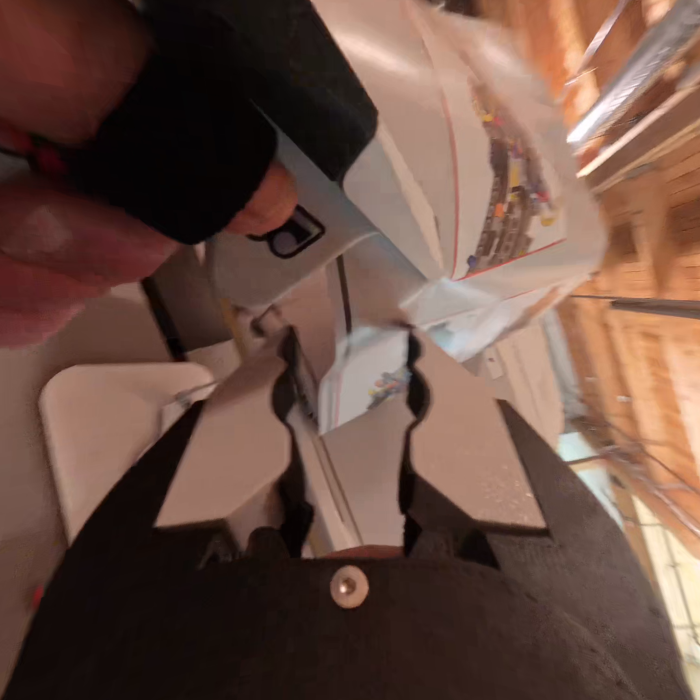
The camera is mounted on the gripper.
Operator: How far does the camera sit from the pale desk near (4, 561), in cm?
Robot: 19.1 centimeters
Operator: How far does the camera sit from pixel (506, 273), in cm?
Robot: 15.6 centimeters
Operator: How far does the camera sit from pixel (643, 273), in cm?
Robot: 423.6 centimeters
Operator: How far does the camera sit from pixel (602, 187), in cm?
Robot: 374.3 centimeters
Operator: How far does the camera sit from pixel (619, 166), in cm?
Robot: 317.9 centimeters
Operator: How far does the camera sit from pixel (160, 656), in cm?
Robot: 4.1 centimeters
